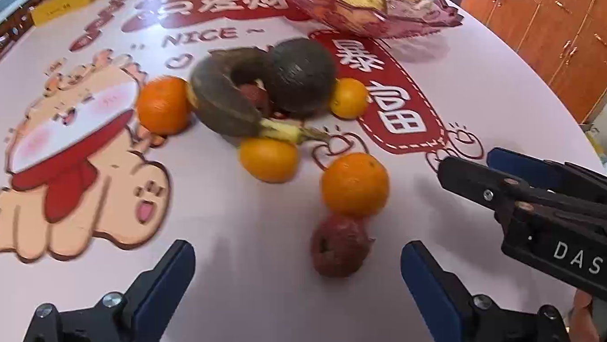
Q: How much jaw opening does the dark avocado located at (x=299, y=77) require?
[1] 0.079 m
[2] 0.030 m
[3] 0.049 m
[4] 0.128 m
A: [3]
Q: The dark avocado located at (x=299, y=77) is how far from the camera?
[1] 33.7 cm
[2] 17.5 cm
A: [2]
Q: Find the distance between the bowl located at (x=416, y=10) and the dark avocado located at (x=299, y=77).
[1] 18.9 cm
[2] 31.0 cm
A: [2]
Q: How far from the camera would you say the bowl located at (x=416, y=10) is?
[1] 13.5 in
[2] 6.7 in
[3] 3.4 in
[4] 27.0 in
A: [1]
